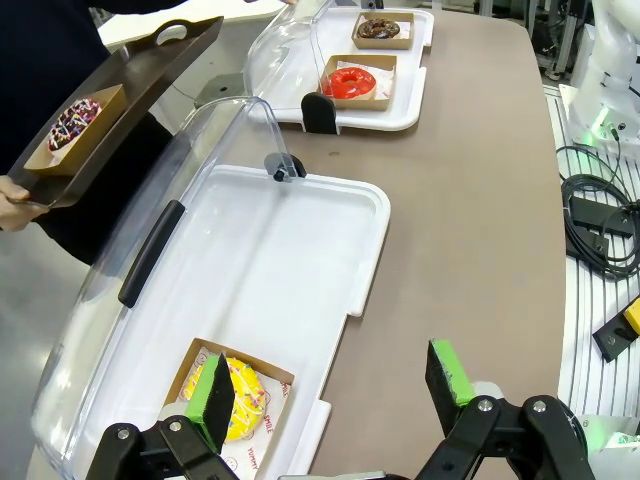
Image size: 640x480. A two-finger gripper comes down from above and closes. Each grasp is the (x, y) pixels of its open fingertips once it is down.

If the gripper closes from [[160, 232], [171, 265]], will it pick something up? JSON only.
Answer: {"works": false, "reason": "finger_hits_object"}

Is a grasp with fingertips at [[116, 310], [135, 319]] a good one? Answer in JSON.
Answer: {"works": false, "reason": "misses"}

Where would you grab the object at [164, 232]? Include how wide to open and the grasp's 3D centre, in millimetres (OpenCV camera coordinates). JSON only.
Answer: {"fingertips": [[155, 217], [173, 246]], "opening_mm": 71, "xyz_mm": [-227, -20, 497]}

